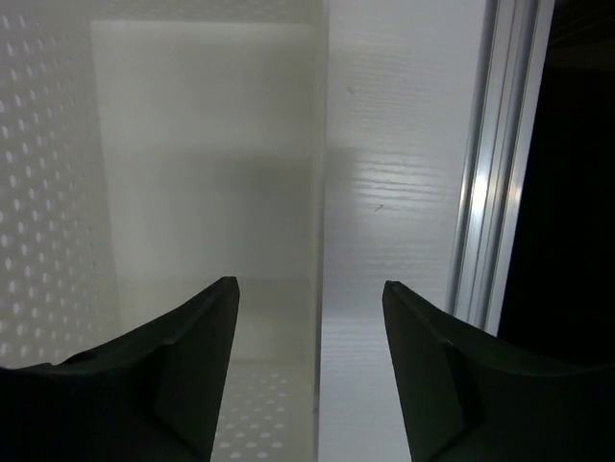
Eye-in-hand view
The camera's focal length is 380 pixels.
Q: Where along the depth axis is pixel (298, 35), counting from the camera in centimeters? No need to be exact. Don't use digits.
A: Nineteen centimetres.
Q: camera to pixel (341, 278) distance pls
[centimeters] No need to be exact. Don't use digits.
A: Twenty-two centimetres.
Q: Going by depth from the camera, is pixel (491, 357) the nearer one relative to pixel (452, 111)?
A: Yes.
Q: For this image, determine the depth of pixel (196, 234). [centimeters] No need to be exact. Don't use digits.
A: Twenty-two centimetres.
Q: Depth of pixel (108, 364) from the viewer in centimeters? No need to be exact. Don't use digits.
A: Seven centimetres.
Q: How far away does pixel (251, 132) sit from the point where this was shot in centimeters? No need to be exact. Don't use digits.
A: Twenty centimetres.
